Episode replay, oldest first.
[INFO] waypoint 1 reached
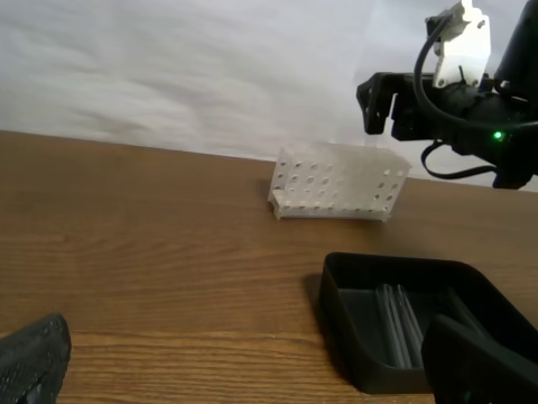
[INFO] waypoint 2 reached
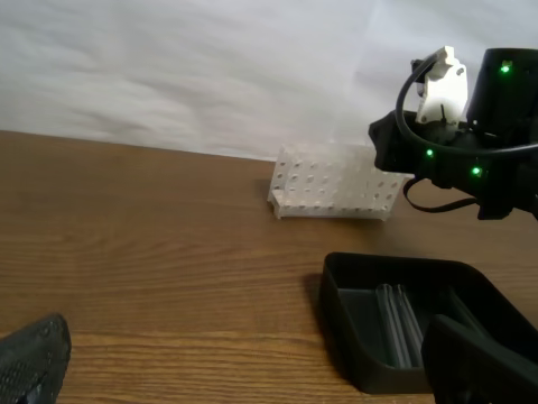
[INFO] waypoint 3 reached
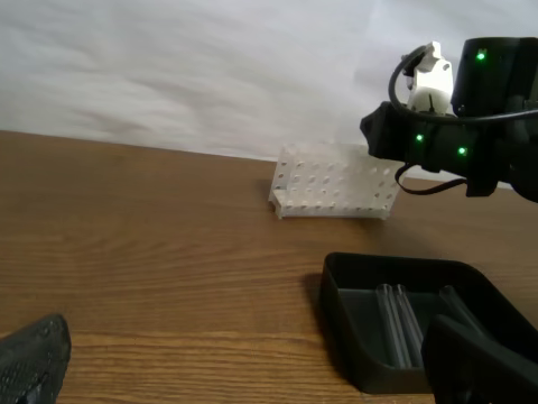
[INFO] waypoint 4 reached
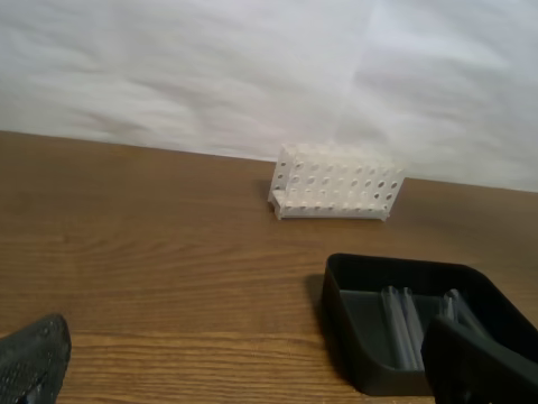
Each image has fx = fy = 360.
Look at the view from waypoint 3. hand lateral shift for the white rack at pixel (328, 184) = right by 0.09 metres
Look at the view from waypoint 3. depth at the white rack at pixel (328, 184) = 0.49 metres
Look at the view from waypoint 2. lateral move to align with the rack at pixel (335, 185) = right by 0.10 metres
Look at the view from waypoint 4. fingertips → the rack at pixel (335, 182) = 0.42 metres
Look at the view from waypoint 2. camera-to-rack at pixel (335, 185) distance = 0.50 metres
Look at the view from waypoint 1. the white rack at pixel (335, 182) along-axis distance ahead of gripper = 0.39 metres
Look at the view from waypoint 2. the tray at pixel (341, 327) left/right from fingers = right by 0.08 metres
